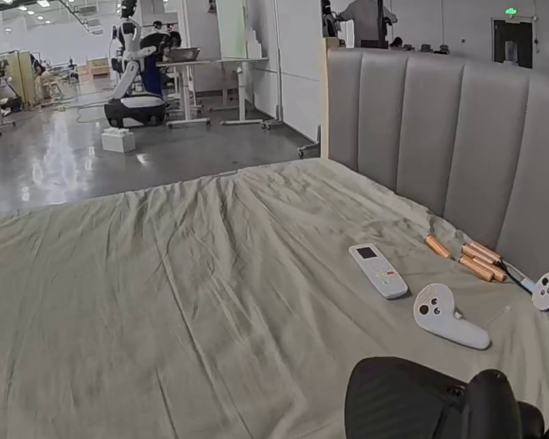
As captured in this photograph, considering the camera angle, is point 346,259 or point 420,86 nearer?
point 346,259

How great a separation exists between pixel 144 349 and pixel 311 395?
0.23 metres

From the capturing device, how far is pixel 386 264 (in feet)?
2.02

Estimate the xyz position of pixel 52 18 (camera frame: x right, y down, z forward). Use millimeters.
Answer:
(-3939, -3910, 5015)

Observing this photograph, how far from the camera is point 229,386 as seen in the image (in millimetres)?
401

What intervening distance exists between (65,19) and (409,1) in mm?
7559

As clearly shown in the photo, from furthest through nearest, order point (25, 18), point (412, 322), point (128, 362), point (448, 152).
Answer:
point (25, 18) > point (448, 152) > point (412, 322) > point (128, 362)

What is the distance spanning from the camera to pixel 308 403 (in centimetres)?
38.8

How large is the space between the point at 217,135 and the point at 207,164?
91.4cm

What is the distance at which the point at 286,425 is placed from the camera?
1.180 ft

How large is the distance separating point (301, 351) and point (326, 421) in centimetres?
11.0

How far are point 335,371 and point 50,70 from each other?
701.8 centimetres

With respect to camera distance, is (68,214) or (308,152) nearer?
(68,214)

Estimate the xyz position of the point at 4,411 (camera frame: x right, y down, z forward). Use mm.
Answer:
(-295, 244, 294)

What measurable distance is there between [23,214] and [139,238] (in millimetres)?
377

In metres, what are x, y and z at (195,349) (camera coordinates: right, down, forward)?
(-0.097, 0.175, 0.449)

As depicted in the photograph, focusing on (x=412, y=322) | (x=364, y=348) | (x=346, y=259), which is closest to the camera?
(x=364, y=348)

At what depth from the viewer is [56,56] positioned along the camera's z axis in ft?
17.23

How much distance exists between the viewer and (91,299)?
51.0 centimetres

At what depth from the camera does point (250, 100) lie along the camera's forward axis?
448.7 cm

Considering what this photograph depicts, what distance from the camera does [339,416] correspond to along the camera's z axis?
1.226 ft

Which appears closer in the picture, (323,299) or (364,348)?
(364,348)

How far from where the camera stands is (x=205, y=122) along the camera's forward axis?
3.89 m
